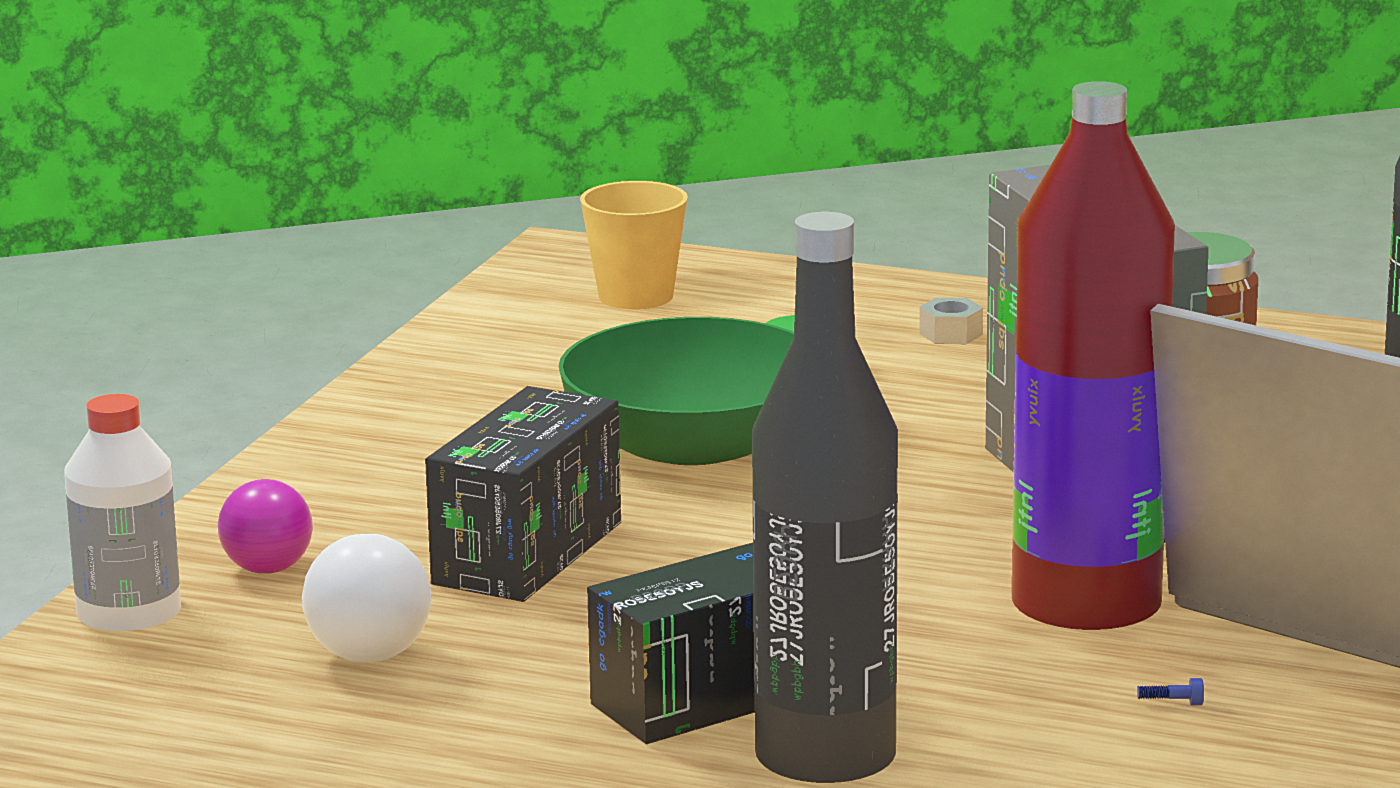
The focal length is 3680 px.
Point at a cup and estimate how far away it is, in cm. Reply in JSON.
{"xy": [634, 241], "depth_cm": 260.0}
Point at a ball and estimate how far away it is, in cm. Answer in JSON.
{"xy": [366, 598], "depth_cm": 205.0}
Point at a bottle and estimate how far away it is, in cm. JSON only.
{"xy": [1090, 378], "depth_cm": 206.1}
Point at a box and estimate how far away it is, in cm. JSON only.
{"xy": [674, 645], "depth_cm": 197.9}
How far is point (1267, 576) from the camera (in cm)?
209.1
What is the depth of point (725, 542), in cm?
224.2
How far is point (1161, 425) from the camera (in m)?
2.087
